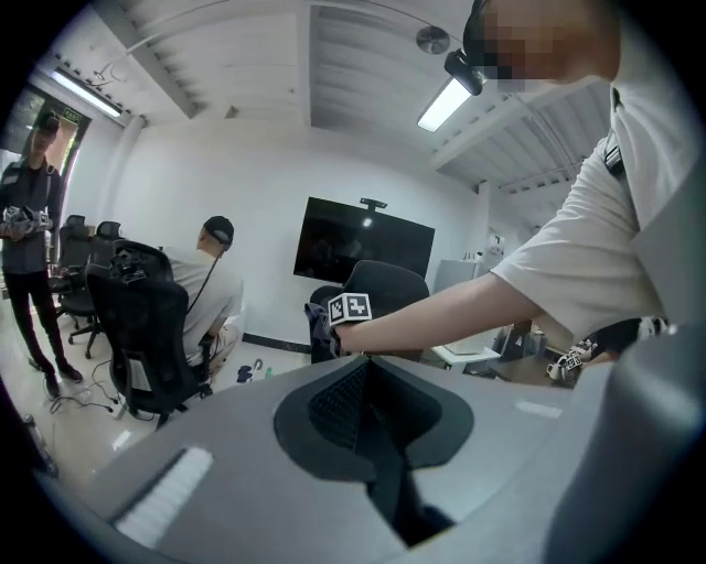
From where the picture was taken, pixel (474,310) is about 24.4 cm away.
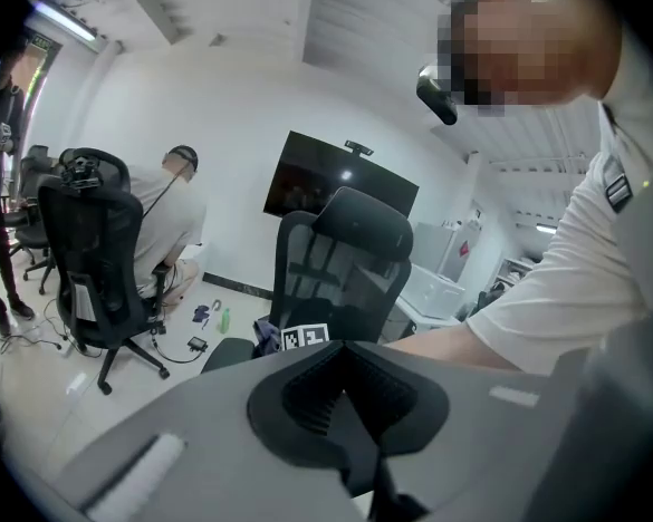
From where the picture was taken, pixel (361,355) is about 9.0 cm away.
